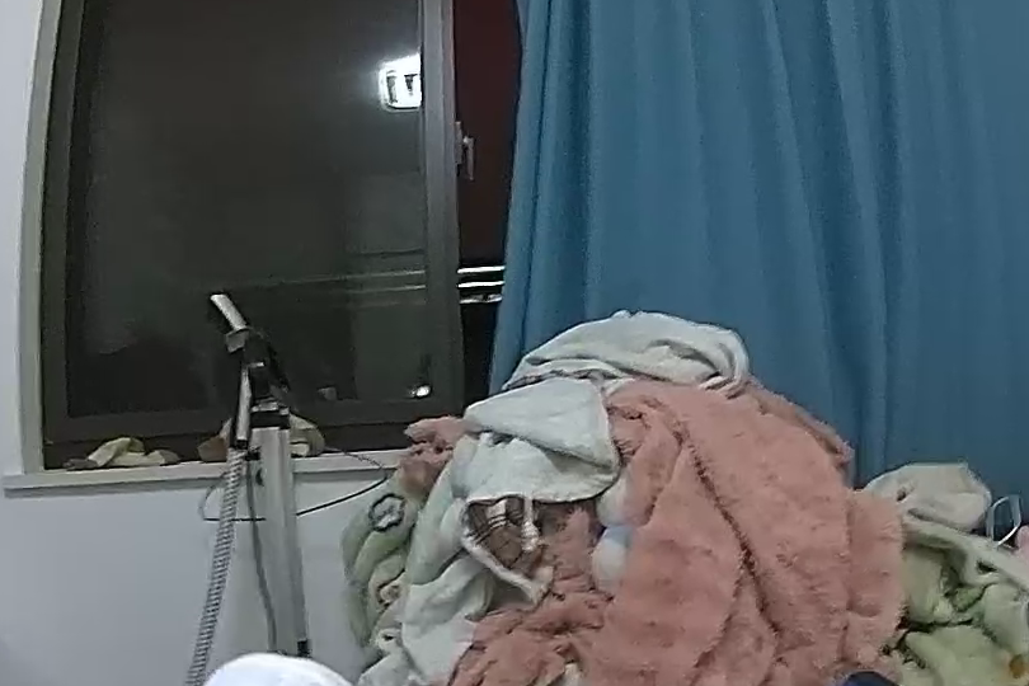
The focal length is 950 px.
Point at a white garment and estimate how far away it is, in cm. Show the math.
Location: (661, 347)
Opposite edges: (533, 349), (746, 351)
Size in pixels = sqrt((746 - 533)^2 + (351 - 349)^2) = 213 px
Actual size ≈ 36.2 cm
Distance from the camera = focal length * actual size / size in pixels = 950 * 36.2 / 213 = 161.5 cm
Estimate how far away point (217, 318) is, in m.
1.50
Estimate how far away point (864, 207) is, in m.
1.81
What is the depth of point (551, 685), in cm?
126.8
